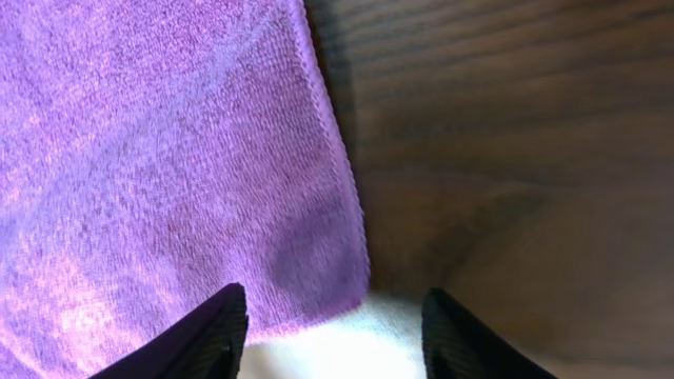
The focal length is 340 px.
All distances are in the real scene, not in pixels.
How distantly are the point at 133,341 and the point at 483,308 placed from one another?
11.8cm

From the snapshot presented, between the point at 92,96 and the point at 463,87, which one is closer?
the point at 463,87

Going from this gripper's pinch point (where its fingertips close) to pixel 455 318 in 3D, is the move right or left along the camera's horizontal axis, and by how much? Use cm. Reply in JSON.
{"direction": "right", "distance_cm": 2.7}

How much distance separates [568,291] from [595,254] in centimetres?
1.2

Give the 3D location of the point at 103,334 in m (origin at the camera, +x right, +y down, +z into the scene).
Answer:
(-0.081, 0.052, 0.120)

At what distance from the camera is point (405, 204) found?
0.335 ft

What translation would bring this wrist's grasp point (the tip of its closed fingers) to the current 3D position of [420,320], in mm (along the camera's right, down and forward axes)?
(27, 6, 9)

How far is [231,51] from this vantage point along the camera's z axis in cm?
10.2

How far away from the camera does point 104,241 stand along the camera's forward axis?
0.354ft

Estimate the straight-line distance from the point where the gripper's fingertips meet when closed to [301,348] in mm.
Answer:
30

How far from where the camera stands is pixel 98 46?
0.118m

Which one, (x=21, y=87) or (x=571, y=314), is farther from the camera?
(x=21, y=87)

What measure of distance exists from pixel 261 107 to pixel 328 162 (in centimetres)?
2.4

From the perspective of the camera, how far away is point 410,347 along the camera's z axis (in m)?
0.106

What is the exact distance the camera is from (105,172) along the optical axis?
0.112 metres

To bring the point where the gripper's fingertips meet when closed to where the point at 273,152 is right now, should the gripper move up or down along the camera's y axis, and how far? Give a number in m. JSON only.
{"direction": "up", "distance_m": 0.045}

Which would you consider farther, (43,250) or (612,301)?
(43,250)

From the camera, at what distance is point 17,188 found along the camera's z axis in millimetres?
132

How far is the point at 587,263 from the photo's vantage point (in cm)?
9.2

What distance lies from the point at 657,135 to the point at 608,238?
0.094 feet

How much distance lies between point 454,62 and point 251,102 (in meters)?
0.058

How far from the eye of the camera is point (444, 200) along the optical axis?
9.9cm

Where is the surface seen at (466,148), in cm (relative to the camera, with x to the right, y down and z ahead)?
(3.7, -1.1, 9.7)

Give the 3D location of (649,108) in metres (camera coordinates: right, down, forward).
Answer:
(0.080, -0.020, 0.086)

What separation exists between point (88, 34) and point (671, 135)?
17.8 cm
